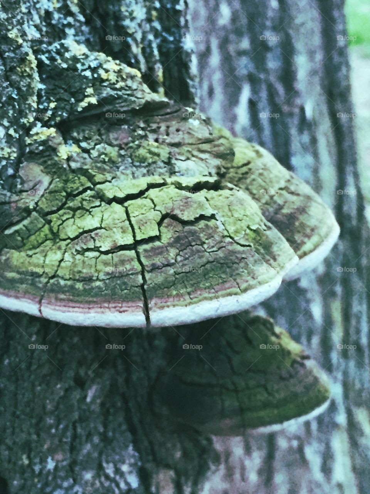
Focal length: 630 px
Q1. dist the spot at pixel <241, 385> to the shelf fungus cap near <240, 379>?
A1. 0.4 cm.

Q2. Can you tell if the spot at pixel <63, 231> is closer to the camera than the shelf fungus cap near <240, 379>?
A2. Yes.

Q3. What distance is the spot at pixel <284, 413> from the camera at?
A3. 39.6 cm.

